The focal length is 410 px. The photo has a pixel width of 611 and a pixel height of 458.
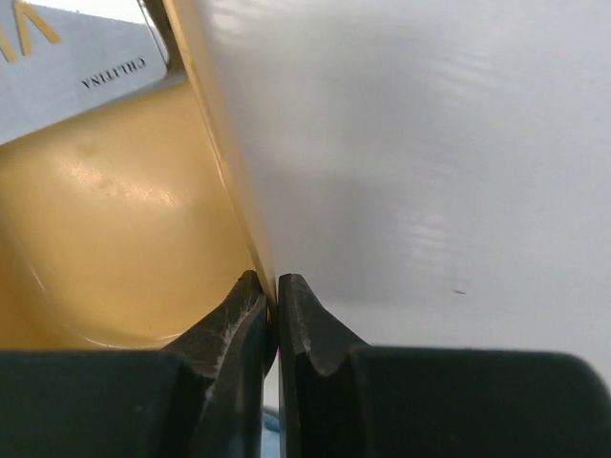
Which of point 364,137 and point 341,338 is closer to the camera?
point 341,338

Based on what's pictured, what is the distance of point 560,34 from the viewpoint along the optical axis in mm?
149

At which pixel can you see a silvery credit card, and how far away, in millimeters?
(11, 72), 110 millimeters

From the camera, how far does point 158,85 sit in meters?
0.13

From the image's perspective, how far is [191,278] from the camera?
0.531 feet

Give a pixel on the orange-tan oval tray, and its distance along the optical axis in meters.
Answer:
(116, 219), 0.151 meters

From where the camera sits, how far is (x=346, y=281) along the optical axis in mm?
178

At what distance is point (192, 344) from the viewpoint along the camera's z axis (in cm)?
7.8

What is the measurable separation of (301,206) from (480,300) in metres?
0.09

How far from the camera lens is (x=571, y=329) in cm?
20.2

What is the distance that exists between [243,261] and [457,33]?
11.2 centimetres

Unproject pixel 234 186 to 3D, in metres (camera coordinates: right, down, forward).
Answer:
(-0.021, -0.013, 0.123)

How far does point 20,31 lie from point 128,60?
0.03 m

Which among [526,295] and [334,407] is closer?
[334,407]

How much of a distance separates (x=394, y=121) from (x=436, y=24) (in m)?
0.04

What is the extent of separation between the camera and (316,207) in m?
0.16

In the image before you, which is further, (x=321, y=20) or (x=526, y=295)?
(x=526, y=295)

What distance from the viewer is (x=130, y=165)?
143mm

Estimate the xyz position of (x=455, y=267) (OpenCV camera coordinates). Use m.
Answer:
(0.064, 0.017, 0.181)
